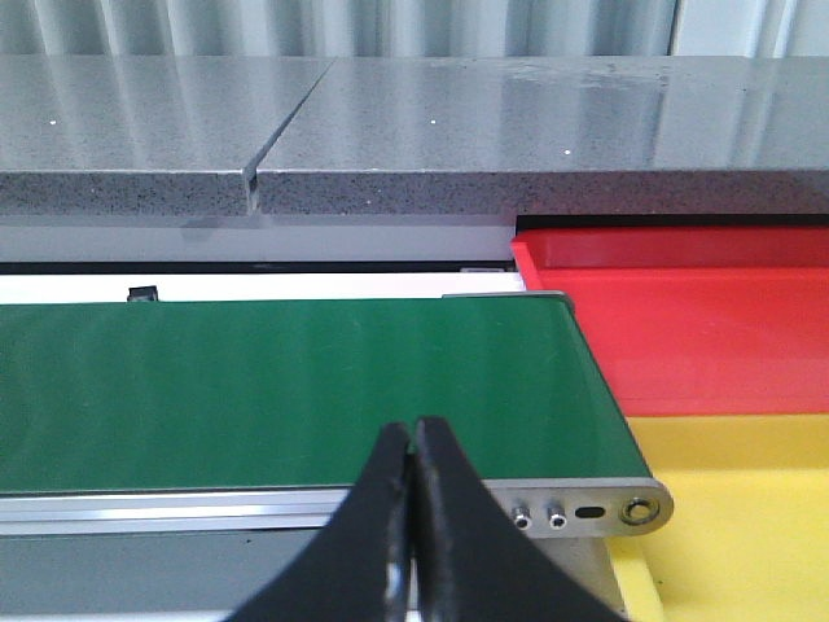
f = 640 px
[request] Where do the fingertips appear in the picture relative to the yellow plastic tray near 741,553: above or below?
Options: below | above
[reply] above
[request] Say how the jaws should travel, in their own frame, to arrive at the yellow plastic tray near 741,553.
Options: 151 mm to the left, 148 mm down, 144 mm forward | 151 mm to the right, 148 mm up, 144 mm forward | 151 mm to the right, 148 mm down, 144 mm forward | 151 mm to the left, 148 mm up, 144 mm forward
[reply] 151 mm to the right, 148 mm down, 144 mm forward
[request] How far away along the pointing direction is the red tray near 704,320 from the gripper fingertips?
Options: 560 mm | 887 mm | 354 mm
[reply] 354 mm
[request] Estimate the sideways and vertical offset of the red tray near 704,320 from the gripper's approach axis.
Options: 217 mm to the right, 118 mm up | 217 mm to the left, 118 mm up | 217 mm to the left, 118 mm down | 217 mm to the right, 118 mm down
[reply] 217 mm to the right, 118 mm down
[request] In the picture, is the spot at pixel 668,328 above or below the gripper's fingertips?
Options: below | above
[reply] above
